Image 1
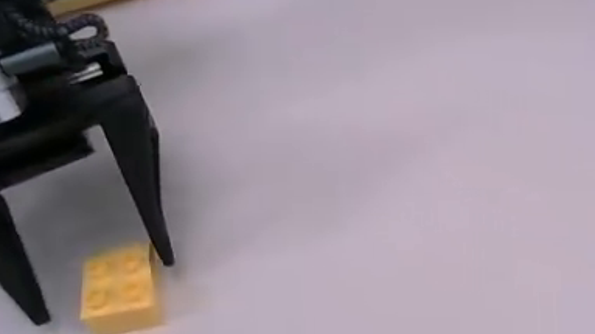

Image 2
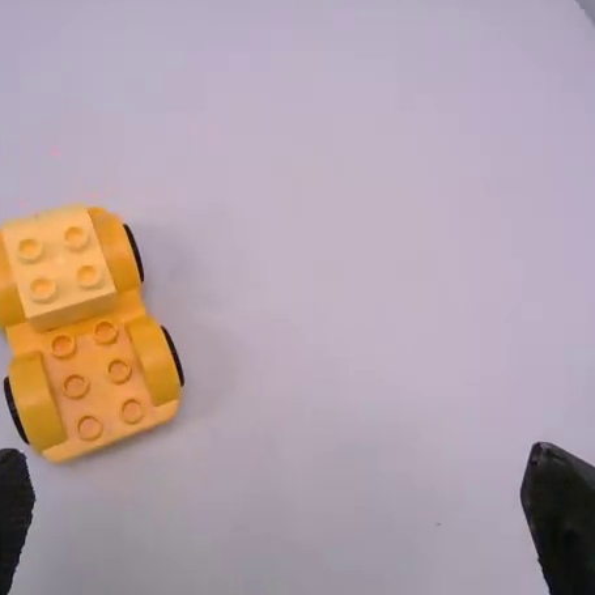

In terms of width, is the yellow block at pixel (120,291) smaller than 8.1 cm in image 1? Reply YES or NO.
YES

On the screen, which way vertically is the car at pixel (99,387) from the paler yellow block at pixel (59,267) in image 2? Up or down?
Down

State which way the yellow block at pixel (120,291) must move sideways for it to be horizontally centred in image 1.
Right

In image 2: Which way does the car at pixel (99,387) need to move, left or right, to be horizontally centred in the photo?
Right

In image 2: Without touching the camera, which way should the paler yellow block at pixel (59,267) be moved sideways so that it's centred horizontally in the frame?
Right

